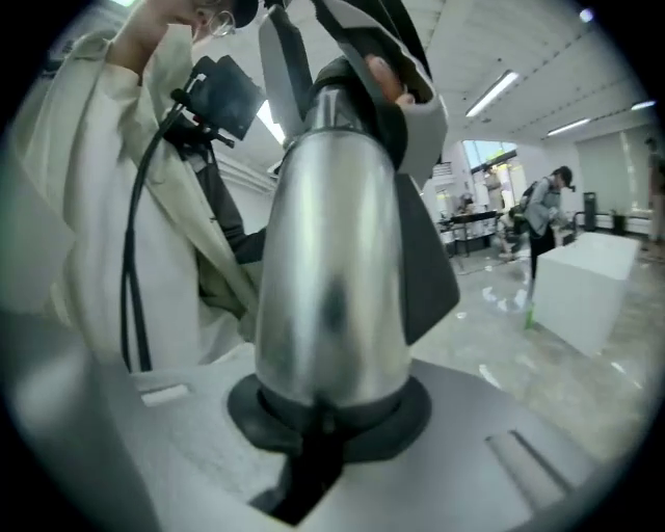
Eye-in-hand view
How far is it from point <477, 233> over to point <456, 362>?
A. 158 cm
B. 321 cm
B.

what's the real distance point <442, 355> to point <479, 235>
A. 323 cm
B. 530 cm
A.

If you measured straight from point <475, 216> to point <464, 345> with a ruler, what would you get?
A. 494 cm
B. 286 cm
B.

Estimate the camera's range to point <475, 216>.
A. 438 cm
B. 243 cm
B.

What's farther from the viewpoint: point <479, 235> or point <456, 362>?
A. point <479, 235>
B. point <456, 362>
A.

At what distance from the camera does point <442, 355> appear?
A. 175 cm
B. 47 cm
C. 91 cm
C.

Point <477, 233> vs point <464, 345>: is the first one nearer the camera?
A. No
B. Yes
A.

